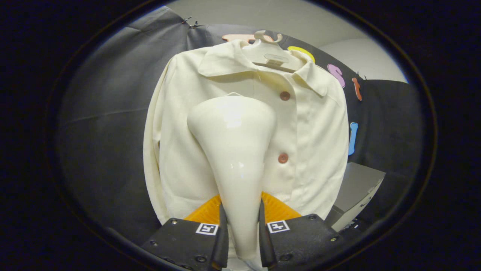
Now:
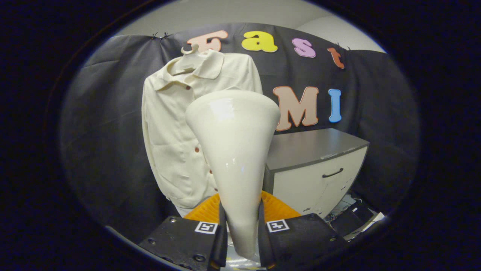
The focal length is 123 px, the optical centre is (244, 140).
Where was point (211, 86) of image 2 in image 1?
[318, 107]
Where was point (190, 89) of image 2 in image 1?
[289, 99]
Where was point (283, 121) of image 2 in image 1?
hidden
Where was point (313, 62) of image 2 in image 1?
hidden
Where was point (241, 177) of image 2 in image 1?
moved
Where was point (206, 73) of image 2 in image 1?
[312, 83]
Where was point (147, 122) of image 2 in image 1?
[162, 144]
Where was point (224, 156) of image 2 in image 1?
moved
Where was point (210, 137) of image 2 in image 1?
moved
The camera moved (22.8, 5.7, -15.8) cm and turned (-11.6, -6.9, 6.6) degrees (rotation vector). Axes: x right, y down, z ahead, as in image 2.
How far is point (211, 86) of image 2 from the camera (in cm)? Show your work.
Same point in image 1: (318, 107)
Lens distortion: too large to triangulate
Estimated depth ≈ 30.2 cm
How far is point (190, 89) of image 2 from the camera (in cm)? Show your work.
Same point in image 1: (289, 99)
Lens distortion: too large to triangulate
Estimated depth ≈ 29.6 cm
